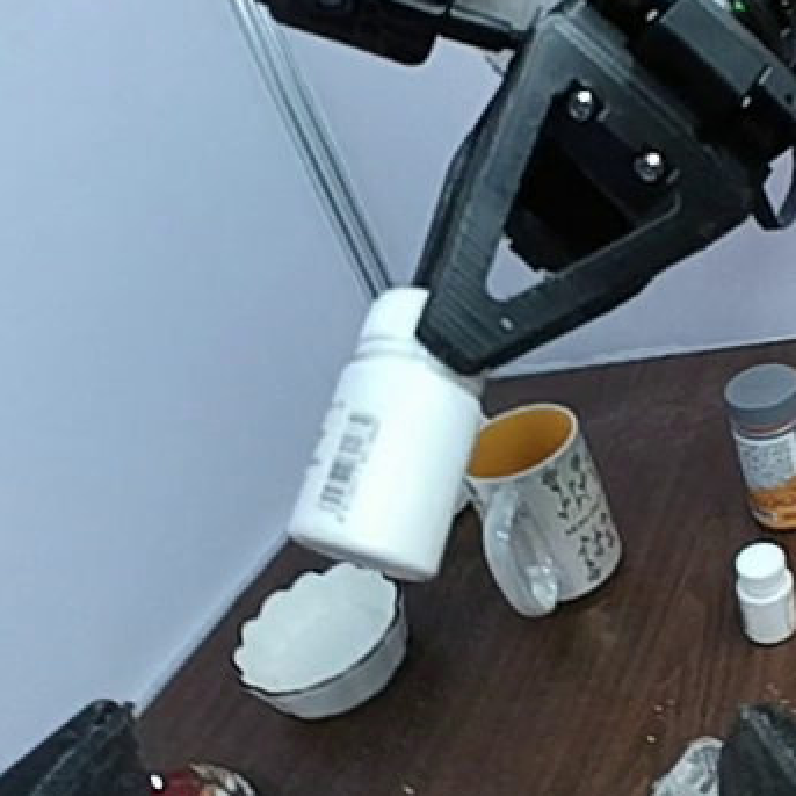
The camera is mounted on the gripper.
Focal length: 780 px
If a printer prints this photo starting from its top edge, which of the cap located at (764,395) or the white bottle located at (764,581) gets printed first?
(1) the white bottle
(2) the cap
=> (2) the cap
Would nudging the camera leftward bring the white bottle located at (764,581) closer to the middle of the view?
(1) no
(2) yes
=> (1) no
